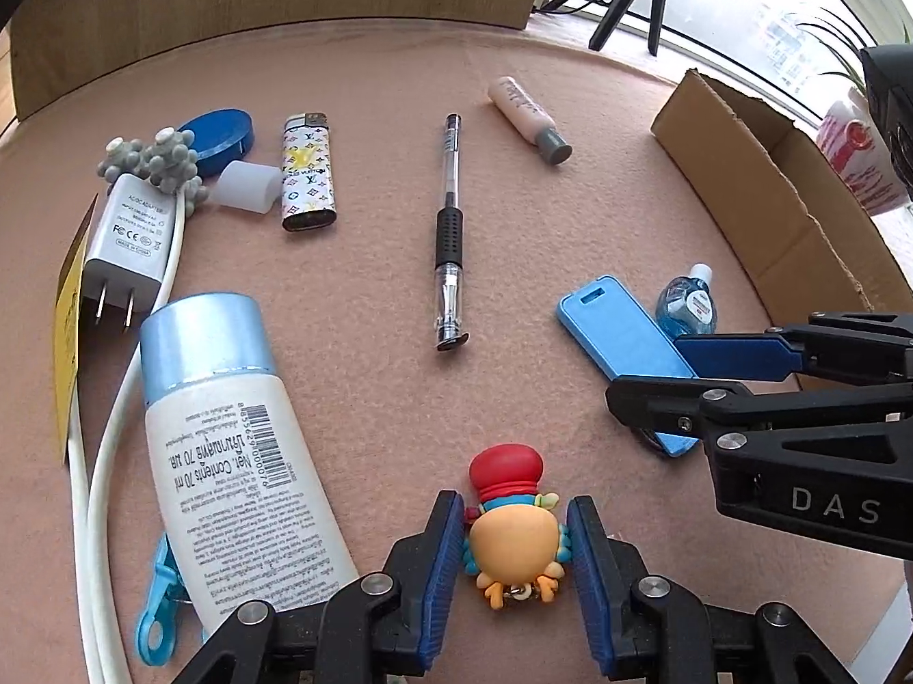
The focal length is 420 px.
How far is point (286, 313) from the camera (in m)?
0.13
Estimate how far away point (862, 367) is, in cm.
10.9
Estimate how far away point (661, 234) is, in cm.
21.5
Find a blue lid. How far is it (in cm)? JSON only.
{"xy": [199, 337], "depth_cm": 9.2}
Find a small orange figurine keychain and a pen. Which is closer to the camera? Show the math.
Small orange figurine keychain: at (514, 546), depth ≈ 10.8 cm
Pen: at (450, 219), depth ≈ 15.9 cm
Depths: 10.8 < 15.9
Closer to the camera: small orange figurine keychain
